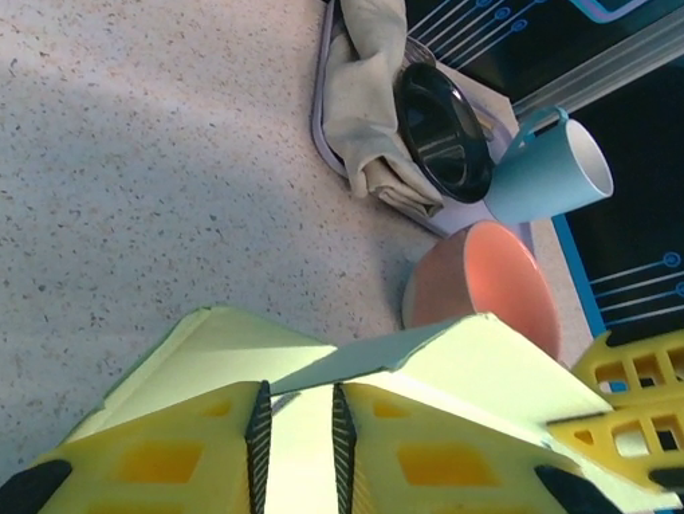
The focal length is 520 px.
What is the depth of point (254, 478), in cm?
7.8
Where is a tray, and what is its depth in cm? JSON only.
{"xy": [319, 101], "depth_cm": 41.8}
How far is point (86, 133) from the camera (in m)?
0.291
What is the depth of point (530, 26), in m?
0.604
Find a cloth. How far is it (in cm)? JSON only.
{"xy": [369, 70], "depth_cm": 41.4}
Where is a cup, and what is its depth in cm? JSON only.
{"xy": [550, 171], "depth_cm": 49.2}
